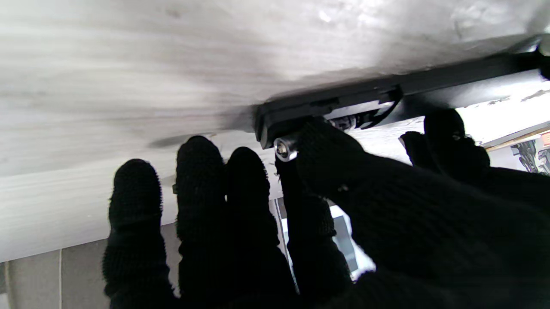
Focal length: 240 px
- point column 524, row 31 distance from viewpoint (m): 0.09
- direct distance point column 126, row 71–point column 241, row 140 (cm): 7
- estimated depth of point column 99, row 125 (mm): 75
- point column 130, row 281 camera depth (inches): 3
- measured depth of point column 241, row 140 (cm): 12
